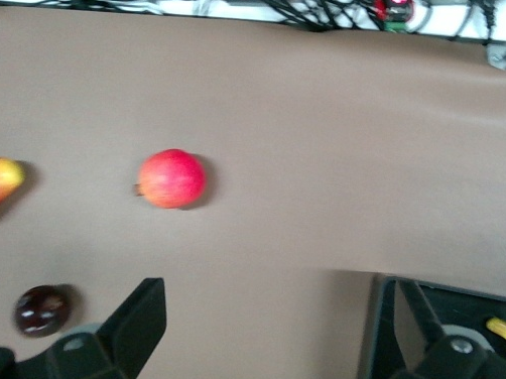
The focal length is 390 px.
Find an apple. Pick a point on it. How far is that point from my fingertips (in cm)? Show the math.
Where the fingertips would meet: pixel (280, 300), depth ≈ 16.4 cm
Apple: pixel (172, 180), depth ≈ 46.6 cm
Forward = object depth - fingertip depth = 46.6 - 16.4 = 30.2 cm
Right of the fingertips ≈ -14.7 cm
Down from the fingertips ≈ -2.8 cm
Straight-line distance = √(forward² + right² + down²) = √(30.2² + (-14.7)² + (-2.8)²) = 33.7 cm
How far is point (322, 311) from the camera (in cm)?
50.7
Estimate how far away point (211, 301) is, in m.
0.510
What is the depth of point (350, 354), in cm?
49.8
